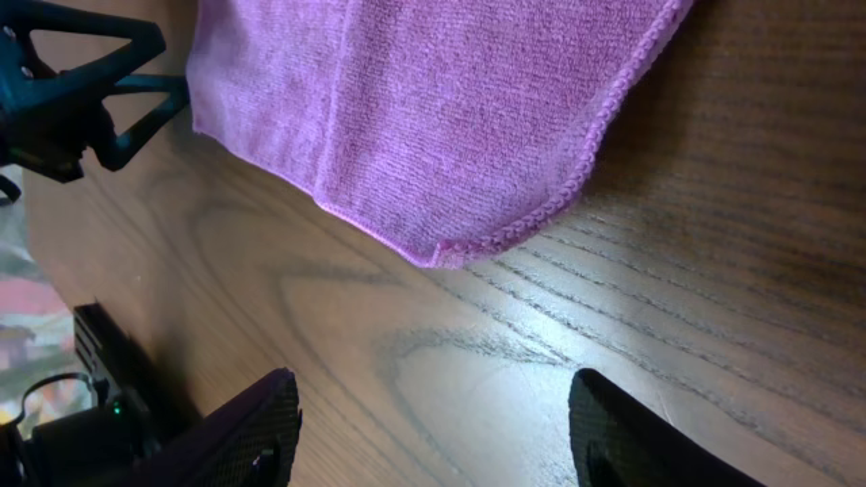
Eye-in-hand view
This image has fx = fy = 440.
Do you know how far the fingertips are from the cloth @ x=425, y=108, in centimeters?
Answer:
12.0 cm.
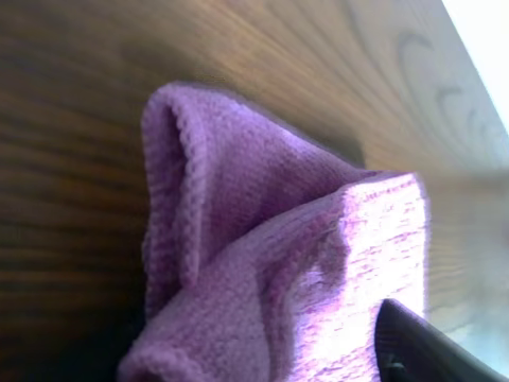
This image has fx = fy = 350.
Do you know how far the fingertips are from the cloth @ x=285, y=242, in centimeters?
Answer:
2.1 cm.
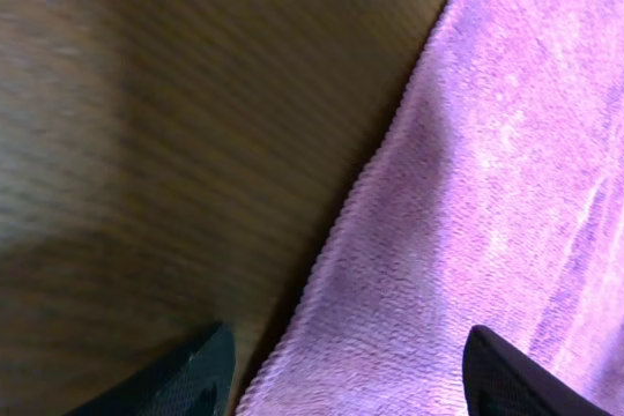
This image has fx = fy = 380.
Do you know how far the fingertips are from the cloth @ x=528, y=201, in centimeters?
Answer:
11.3 cm.
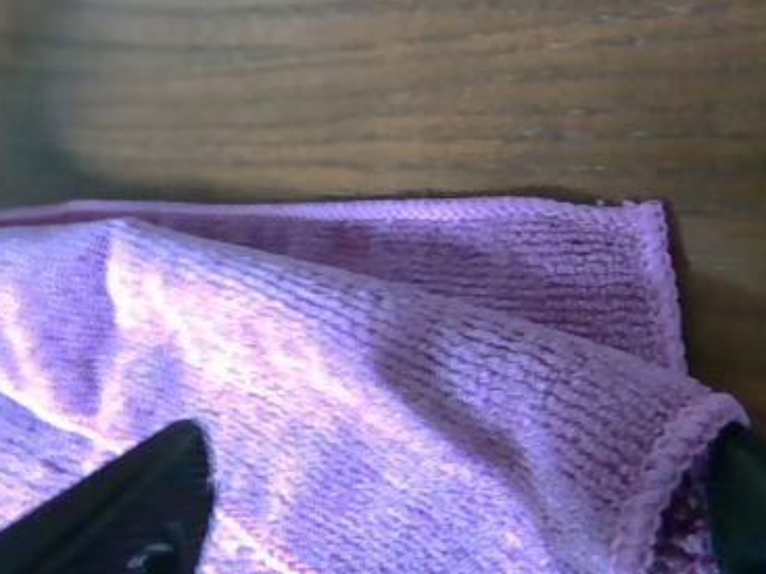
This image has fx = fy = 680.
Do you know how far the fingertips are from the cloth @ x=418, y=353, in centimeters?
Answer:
2.5 cm.
